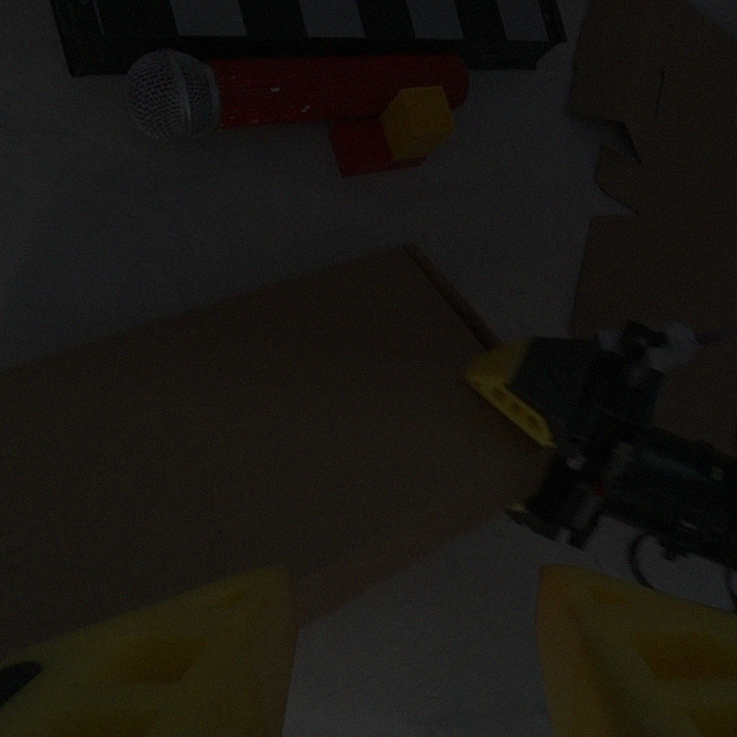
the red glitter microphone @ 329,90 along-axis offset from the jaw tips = 356mm
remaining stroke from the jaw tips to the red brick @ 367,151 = 366mm
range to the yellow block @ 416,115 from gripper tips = 354mm
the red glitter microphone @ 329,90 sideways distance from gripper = 53mm left
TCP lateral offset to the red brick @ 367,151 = 30mm left
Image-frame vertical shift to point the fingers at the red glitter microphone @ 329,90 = up
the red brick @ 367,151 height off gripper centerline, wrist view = 27mm up
